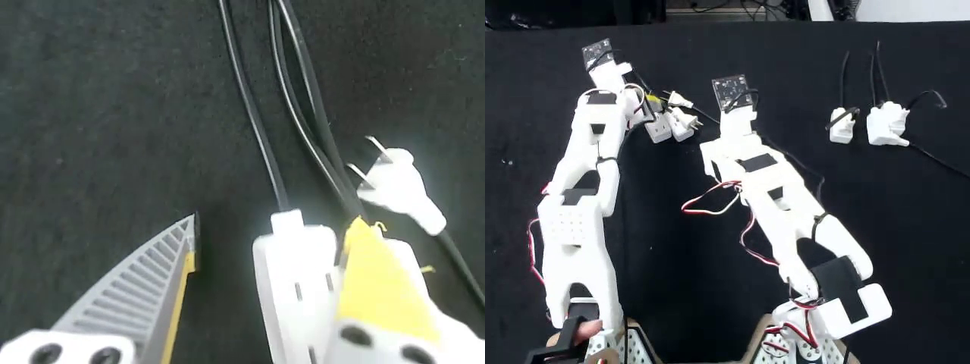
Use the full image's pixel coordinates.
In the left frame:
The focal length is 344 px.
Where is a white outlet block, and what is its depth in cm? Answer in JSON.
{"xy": [295, 281], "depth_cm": 10.3}
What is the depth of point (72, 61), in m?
0.114
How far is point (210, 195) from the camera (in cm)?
12.2
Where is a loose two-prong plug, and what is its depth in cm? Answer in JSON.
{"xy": [396, 186], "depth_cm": 12.6}
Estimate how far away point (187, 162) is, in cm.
12.0
